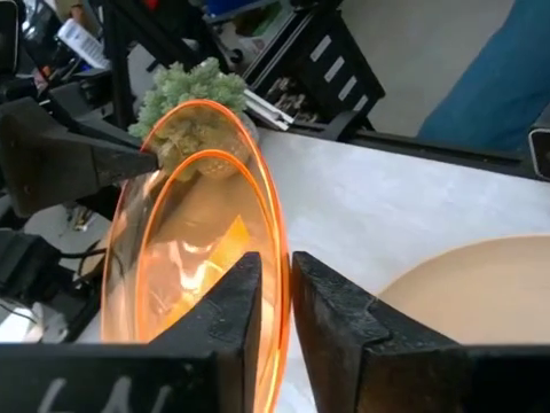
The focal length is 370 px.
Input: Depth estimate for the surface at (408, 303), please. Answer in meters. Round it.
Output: Its depth is about 0.22 meters.
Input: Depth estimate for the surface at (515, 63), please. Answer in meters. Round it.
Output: Its depth is about 0.52 meters.
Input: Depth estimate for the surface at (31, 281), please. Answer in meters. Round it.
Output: Its depth is about 0.46 meters.
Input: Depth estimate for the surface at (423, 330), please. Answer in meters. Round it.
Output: Its depth is about 0.06 meters.
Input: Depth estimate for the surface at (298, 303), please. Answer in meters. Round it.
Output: Its depth is about 0.10 meters.
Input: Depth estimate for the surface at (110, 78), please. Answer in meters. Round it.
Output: Its depth is about 0.46 meters.
